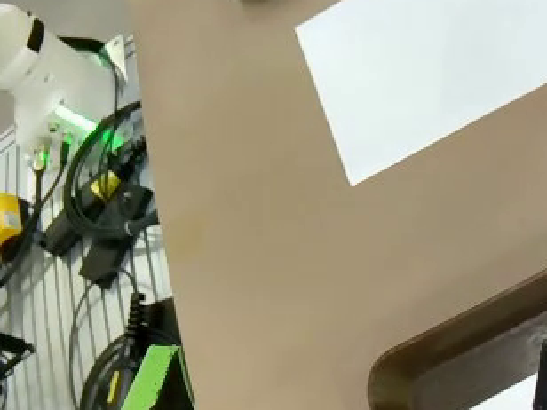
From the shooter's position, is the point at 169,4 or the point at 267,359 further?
the point at 169,4

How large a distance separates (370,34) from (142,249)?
0.428 metres

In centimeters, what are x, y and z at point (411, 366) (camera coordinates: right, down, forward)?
(9.5, 11.5, 43.8)

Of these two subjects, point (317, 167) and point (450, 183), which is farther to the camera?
point (317, 167)

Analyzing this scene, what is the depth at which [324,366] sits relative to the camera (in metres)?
0.493

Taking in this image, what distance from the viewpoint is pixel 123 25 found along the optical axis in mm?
2609

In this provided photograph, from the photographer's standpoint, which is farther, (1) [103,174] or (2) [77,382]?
(1) [103,174]

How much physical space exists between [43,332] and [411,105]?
652mm

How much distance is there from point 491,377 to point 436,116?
0.224 m

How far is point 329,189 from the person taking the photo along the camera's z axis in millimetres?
555

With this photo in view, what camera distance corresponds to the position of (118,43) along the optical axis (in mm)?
1075

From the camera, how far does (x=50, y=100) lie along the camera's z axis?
0.929 meters

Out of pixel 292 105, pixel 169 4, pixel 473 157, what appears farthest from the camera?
pixel 169 4

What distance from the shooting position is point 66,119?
94.6 centimetres

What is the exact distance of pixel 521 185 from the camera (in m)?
0.460

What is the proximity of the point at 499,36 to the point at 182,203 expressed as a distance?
0.345 m

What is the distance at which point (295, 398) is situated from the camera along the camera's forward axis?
19.50 inches

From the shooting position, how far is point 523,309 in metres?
0.410

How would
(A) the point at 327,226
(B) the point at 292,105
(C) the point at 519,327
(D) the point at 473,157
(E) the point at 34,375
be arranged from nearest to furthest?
(C) the point at 519,327 → (D) the point at 473,157 → (A) the point at 327,226 → (B) the point at 292,105 → (E) the point at 34,375

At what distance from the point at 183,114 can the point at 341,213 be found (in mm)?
247

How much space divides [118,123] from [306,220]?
50.0cm

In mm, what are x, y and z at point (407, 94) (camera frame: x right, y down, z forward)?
(117, -96, 547)

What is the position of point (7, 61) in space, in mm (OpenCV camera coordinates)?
(-390, -200, 862)
